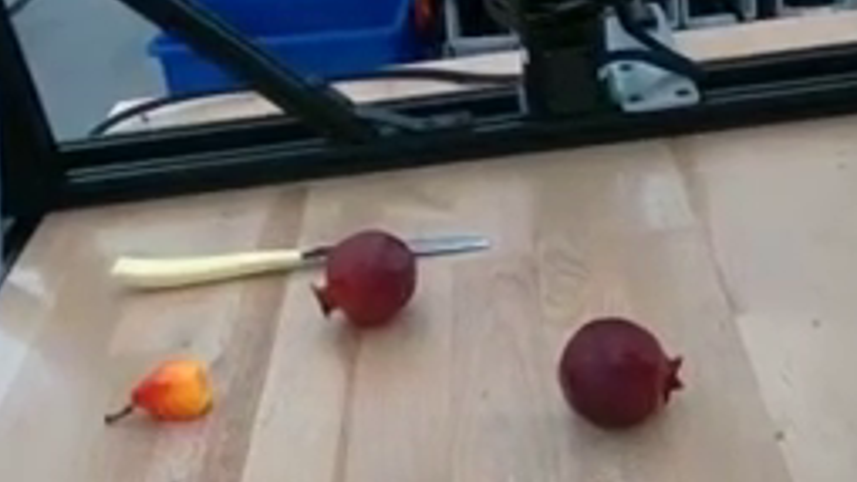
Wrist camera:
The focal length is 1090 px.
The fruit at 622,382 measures 4.6 centimetres across.
